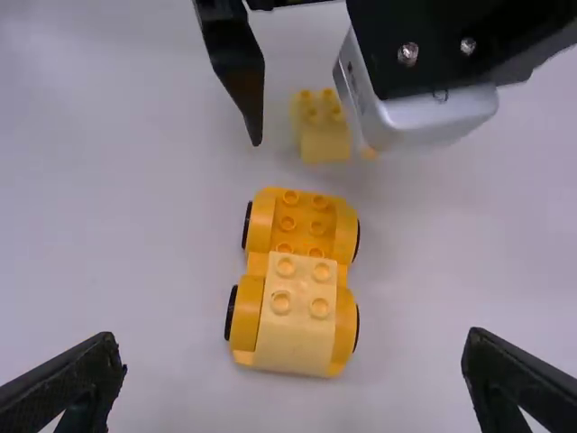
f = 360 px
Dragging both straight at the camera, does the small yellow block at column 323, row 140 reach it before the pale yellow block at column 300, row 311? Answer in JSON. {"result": "no"}
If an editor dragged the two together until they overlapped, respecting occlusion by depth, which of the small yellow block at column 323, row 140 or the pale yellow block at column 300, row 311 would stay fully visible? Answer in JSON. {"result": "the pale yellow block"}
